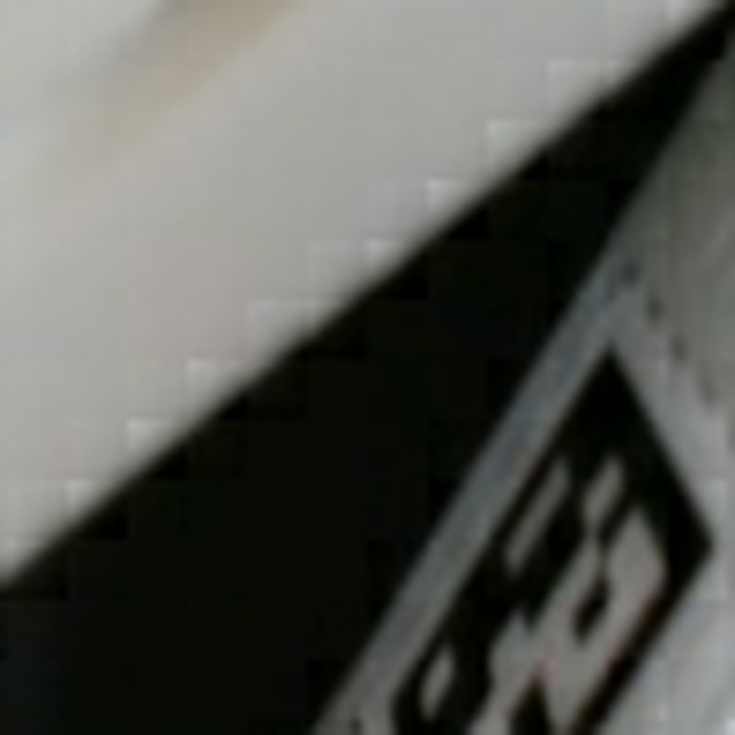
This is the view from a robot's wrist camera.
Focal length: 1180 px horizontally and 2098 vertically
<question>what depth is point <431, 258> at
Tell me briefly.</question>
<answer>Its depth is about 8.0 centimetres.</answer>
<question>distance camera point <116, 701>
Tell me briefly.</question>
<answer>I'd estimate 8.2 centimetres.</answer>
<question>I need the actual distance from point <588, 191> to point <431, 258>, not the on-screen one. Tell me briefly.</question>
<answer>Around 1.1 centimetres.</answer>
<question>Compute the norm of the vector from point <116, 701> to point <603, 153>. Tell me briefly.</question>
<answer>Roughly 4.0 centimetres.</answer>
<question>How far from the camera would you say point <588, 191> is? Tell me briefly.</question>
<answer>Roughly 8.0 centimetres.</answer>
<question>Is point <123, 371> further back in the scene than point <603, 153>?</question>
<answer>No</answer>
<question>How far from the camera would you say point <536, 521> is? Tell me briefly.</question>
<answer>It's about 7.3 centimetres away.</answer>
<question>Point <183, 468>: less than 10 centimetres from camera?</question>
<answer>Yes</answer>
